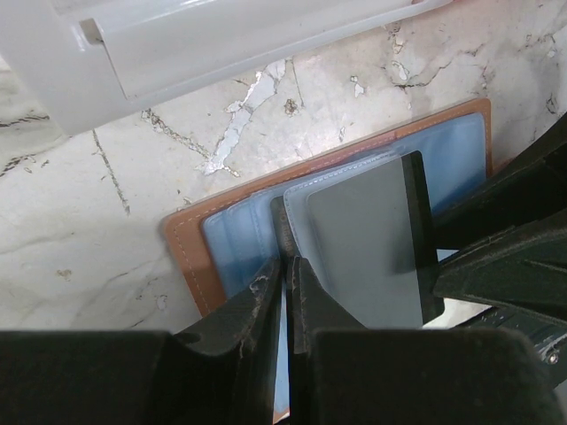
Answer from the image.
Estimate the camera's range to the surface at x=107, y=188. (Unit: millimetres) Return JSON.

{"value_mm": 123}

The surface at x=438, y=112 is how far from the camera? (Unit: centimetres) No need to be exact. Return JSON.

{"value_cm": 17}

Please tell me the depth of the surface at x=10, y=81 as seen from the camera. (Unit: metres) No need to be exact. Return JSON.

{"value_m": 0.10}

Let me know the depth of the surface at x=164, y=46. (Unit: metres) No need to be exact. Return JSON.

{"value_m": 0.08}

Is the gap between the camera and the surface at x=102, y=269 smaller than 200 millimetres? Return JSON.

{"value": true}

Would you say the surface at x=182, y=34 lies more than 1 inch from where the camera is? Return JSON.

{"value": true}

